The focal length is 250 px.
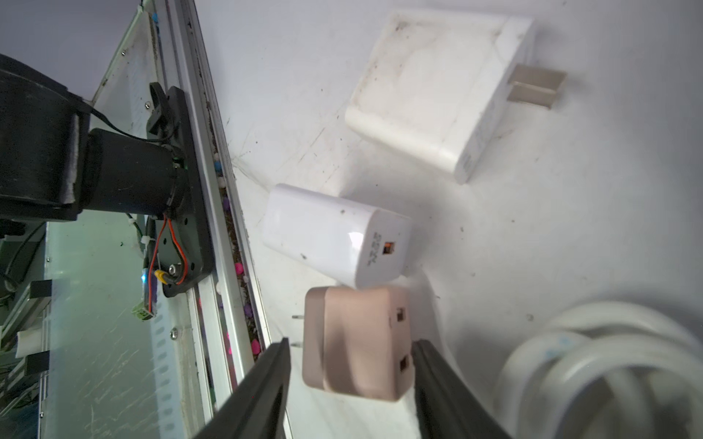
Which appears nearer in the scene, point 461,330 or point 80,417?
point 461,330

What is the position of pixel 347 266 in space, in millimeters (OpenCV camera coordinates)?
(0, 17, 85)

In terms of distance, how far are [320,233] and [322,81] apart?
0.381 ft

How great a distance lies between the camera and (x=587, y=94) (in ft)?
0.31

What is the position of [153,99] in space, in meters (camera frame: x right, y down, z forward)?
(-0.203, -0.113, 0.258)

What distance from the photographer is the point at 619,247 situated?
0.279ft

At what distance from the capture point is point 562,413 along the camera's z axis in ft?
0.23

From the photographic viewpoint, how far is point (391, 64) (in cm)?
10.4

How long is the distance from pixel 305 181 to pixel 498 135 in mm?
110

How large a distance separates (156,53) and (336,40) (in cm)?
30.4

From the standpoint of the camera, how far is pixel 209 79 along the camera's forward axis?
9.80 inches

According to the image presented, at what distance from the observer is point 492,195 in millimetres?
106

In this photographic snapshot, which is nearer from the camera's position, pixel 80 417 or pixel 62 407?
pixel 80 417

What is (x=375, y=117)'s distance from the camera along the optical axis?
10.6cm

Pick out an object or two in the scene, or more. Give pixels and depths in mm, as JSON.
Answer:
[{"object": "pinkish-beige cube plug", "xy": [361, 341], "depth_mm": 101}, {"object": "white marble table", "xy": [570, 228], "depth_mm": 92}]

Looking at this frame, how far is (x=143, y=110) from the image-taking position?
0.32 meters

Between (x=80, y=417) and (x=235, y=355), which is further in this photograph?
(x=80, y=417)

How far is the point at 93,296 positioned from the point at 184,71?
322 millimetres
